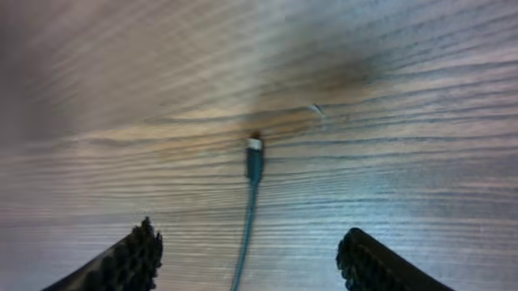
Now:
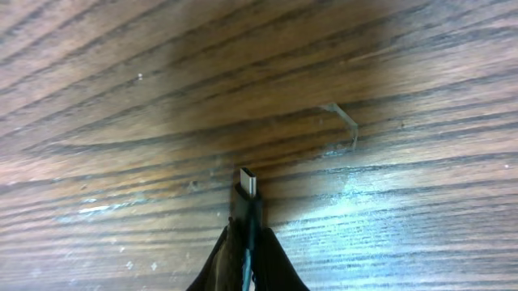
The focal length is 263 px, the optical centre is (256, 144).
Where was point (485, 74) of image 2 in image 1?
[386, 95]
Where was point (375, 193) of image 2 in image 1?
[335, 157]
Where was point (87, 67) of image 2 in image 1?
[193, 78]
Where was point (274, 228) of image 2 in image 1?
[278, 177]
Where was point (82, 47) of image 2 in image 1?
[192, 68]
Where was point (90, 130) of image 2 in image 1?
[185, 111]
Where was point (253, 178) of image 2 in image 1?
[269, 143]
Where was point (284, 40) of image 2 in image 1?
[290, 72]
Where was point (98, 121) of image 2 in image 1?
[190, 106]
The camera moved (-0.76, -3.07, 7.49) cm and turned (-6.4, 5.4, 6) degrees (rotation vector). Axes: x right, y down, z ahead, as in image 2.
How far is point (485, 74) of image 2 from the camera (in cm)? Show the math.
Match in image 1: (386, 95)
Lens distortion: small
With the camera's turn undone = (386, 95) rotated by (6.4, -5.4, -6) degrees = (353, 54)
Parallax in x = 353 - 485 = -132 px
Pixels from centre = 353 - 256 = 97 px
Depth = (focal length * move right - pixels from centre * move ahead) / parallax = (263 * (-0.76) - 97 * 7.49) / (-132) = (-199.88 - 726.53) / (-132) = -926.41 / (-132) = 7.0 cm
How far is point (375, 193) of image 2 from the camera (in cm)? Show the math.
Match in image 1: (335, 157)
Lens distortion: small
With the camera's turn undone = (335, 157) rotated by (6.4, -5.4, -6) degrees = (308, 121)
Parallax in y = 121 - 193 = -72 px
Pixels from centre = 121 - 144 = -23 px
Depth = (focal length * move down - pixels from centre * move ahead) / parallax = (263 * (-3.07) - (-23) * 7.49) / (-72) = (-807.41 - (-172.27)) / (-72) = -635.14 / (-72) = 8.8 cm
